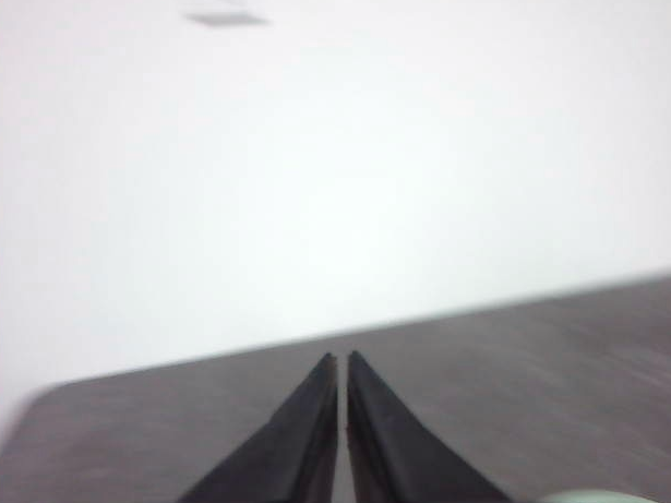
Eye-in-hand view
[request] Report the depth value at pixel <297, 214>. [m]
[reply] 0.725 meters
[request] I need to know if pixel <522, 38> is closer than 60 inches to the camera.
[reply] yes
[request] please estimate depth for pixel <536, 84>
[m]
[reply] 0.761 meters
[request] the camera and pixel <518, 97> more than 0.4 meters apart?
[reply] yes
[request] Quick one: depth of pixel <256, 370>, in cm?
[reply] 71.4 centimeters
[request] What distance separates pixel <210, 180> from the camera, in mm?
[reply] 681 millimeters
